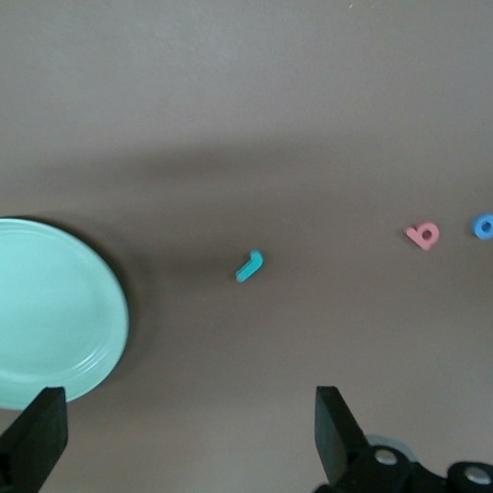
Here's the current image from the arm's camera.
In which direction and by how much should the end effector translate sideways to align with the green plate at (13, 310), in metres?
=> Left by 0.188m.
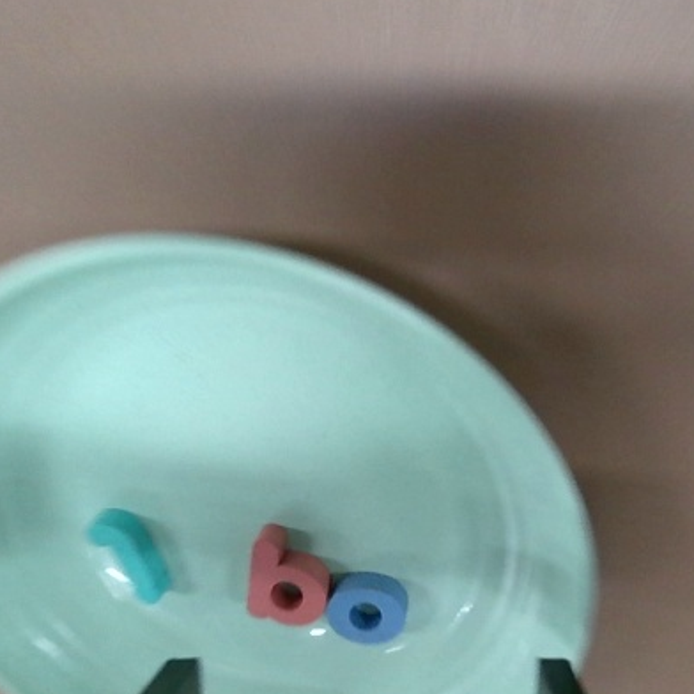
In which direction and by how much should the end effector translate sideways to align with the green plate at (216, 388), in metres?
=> Left by 0.041m.
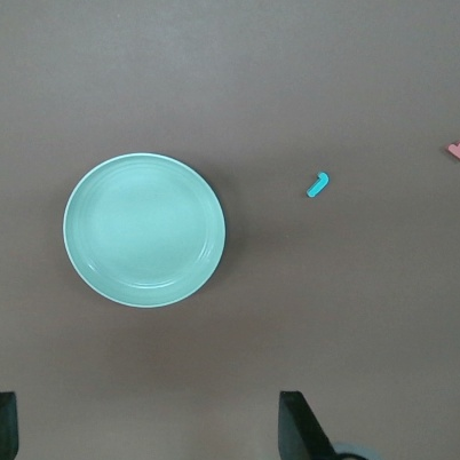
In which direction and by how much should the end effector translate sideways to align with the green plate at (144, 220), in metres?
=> Left by 0.031m.
